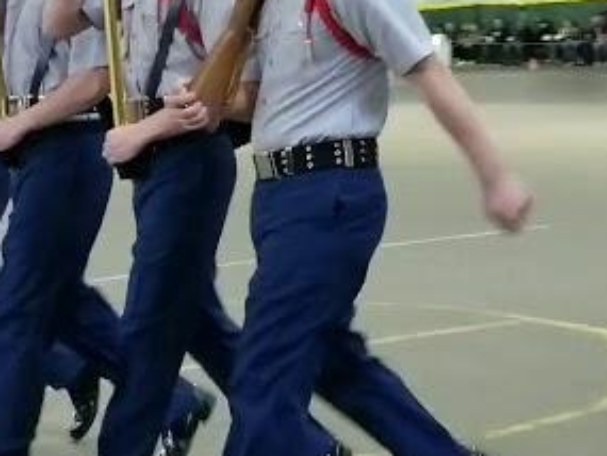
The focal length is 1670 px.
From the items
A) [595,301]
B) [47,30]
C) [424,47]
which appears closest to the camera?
[424,47]

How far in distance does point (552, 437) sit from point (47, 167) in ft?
7.29

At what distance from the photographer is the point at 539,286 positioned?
9.64 meters

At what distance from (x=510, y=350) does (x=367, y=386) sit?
3.23 m

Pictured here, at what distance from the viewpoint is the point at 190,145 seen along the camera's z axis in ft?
15.8

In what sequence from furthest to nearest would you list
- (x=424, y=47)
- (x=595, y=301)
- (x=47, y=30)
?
(x=595, y=301) > (x=47, y=30) > (x=424, y=47)

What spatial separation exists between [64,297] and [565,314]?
3970 millimetres

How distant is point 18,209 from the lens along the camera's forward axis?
534 cm

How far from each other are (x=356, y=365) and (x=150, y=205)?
75 centimetres

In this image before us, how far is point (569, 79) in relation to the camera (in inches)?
1367

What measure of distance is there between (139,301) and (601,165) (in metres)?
12.1

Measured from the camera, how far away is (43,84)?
5475mm

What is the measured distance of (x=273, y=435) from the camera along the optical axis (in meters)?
4.43

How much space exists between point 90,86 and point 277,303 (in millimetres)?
1165

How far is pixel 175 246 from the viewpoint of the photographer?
15.9ft

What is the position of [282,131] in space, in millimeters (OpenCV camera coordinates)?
(-57, -261, 4503)

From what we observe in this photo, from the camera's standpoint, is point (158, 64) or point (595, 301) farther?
point (595, 301)

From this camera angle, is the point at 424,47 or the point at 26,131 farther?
the point at 26,131

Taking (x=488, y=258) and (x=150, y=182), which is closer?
(x=150, y=182)

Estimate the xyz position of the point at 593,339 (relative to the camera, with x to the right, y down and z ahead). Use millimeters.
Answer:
(1385, 534, 8070)

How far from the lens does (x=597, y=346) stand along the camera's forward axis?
7.92 metres

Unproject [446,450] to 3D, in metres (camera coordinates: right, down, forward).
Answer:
(0.41, 0.64, 4.82)

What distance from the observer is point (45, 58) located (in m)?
5.46
